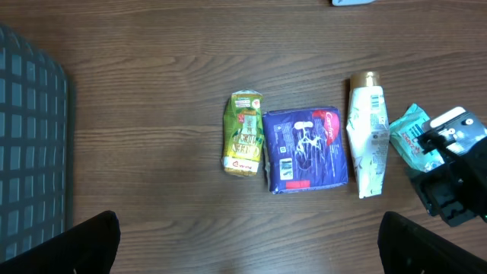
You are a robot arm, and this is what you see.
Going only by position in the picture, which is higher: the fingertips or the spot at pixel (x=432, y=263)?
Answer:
In the picture, the fingertips appear higher than the spot at pixel (x=432, y=263).
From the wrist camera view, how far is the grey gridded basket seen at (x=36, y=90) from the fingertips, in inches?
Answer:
Around 13.9 inches, I'd say.
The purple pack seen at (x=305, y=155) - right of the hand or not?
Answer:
yes
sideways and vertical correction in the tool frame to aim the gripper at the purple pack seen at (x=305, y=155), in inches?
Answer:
It's 3.7 inches right and 4.7 inches down.
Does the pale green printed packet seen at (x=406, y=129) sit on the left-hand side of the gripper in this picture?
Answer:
no
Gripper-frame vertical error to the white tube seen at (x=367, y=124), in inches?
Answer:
Move 3.5 inches down.
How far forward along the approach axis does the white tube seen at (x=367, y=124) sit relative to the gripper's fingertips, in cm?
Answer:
31.1 centimeters.
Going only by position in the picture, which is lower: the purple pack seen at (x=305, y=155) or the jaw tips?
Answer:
In the picture, the jaw tips appear lower than the purple pack seen at (x=305, y=155).
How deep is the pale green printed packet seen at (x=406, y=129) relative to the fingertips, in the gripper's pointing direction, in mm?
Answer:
That'd be 317 millimeters.
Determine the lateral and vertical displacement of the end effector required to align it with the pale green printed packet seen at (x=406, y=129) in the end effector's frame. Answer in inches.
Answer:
It's 11.0 inches right and 4.0 inches down.
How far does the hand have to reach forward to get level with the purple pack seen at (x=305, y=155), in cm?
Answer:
I'd say 25.7 centimeters.
